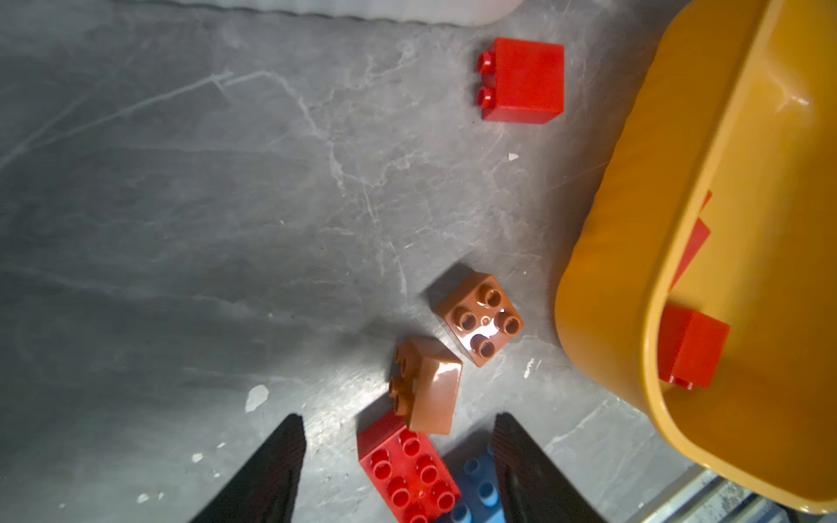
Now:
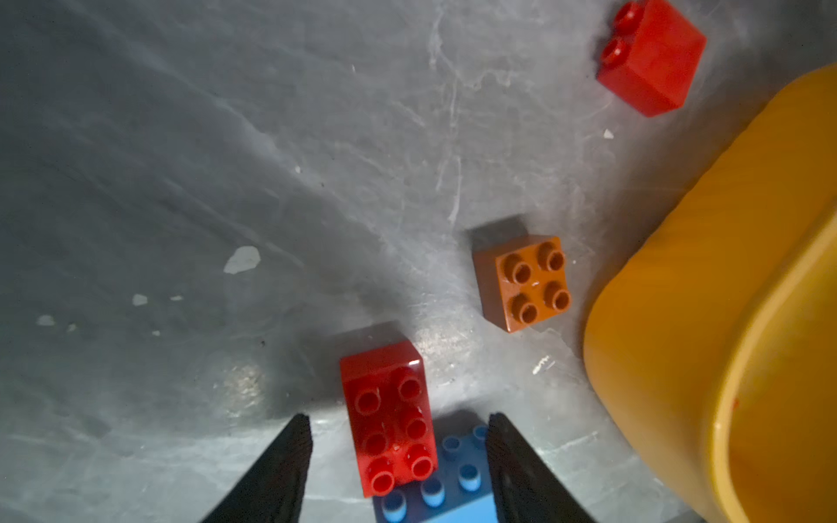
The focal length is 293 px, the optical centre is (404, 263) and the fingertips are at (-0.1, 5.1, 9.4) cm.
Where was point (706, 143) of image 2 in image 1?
[610, 111]
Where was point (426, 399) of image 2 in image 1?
[430, 447]
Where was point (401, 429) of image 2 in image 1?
[417, 479]
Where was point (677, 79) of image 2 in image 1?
[550, 91]
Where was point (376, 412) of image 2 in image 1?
[391, 476]
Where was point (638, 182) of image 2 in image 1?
[558, 179]
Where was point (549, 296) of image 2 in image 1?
[501, 324]
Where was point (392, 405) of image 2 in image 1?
[404, 463]
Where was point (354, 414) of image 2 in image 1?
[375, 482]
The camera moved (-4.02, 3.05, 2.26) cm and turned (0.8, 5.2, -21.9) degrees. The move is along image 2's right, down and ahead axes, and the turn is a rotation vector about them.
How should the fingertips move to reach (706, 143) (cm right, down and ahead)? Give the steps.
Same point in image 1: (610, 111)
Lens distortion: small
Corrected for the turn = (610, 111) rotated by (-0.8, -5.2, 21.9) degrees = (609, 202)
Parallax in x = 609 - 706 = -97 px
Pixels from centre = 609 - 404 = 205 px
Depth = (focal length × move right - pixels from centre × move ahead) / parallax = (293 × (-4.02) - 205 × 2.26) / (-97) = (-1177.86 - 463.3) / (-97) = -1641.16 / (-97) = 16.9 cm
Right of the camera ≈ 17.5 cm
Down from the camera ≈ -6.5 cm
From the fingertips = (right, down, depth) - fingertips = (17.5, -6.5, 16.9) - (-0.1, 5.1, 9.4) = (17.6, -11.6, 7.5) cm
Between the fingers? no
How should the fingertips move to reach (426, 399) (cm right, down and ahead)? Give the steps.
Same point in image 1: (430, 447)
Lens distortion: small
Corrected for the turn = (430, 447) rotated by (-0.8, -5.2, 21.9) degrees = (332, 445)
Parallax in x = 332 - 426 = -94 px
Pixels from centre = 332 - 404 = -72 px
Depth = (focal length × move right - pixels from centre × move ahead) / parallax = (293 × (-4.02) - (-72) × 2.26) / (-94) = (-1177.86 - (-162.72)) / (-94) = -1015.14 / (-94) = 10.8 cm
Right of the camera ≈ 0.8 cm
Down from the camera ≈ 4.7 cm
From the fingertips = (right, down, depth) - fingertips = (0.8, 4.7, 10.8) - (-0.1, 5.1, 9.4) = (0.9, -0.4, 1.4) cm
Between the fingers? maybe
